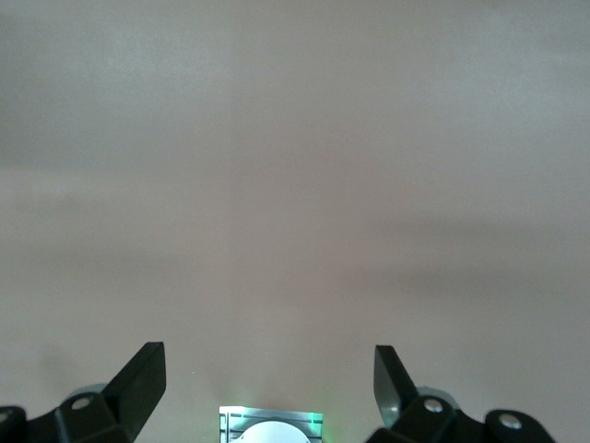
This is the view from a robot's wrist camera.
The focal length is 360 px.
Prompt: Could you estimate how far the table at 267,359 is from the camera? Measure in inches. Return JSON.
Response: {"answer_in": 25}

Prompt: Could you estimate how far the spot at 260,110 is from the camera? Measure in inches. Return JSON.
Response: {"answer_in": 21}

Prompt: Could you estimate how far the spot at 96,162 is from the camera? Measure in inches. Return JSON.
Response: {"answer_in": 22}

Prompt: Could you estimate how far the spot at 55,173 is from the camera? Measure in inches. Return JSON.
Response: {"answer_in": 22}

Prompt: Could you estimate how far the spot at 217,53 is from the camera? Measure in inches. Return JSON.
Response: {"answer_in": 20}

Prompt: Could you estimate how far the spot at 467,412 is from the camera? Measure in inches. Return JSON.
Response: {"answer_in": 25}

